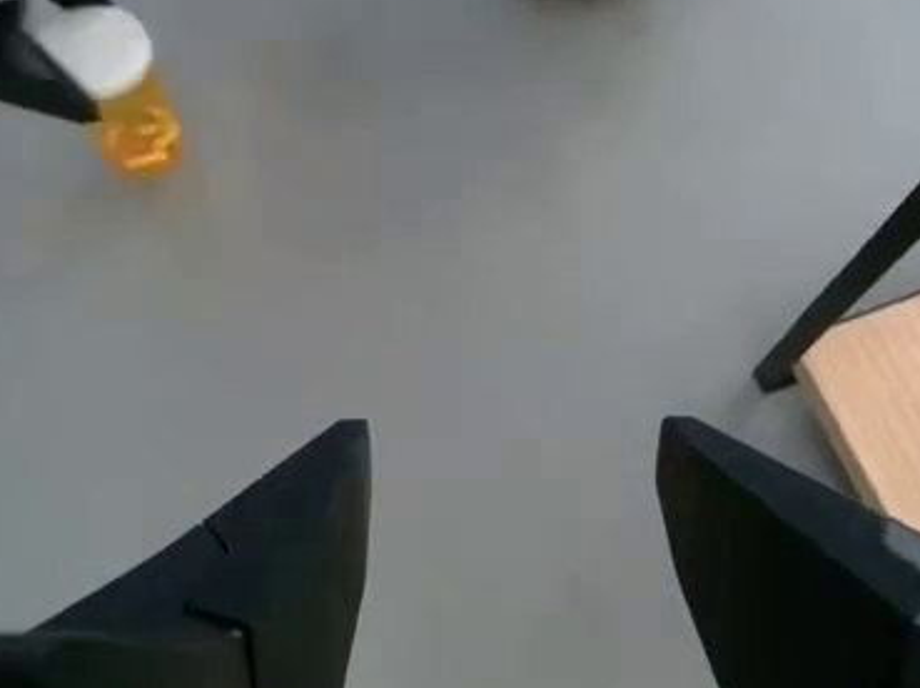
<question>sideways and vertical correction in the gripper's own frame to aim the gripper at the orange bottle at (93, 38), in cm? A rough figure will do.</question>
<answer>Left: 16 cm and up: 5 cm.</answer>
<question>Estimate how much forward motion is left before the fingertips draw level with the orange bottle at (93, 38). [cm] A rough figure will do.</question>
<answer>About 25 cm.</answer>
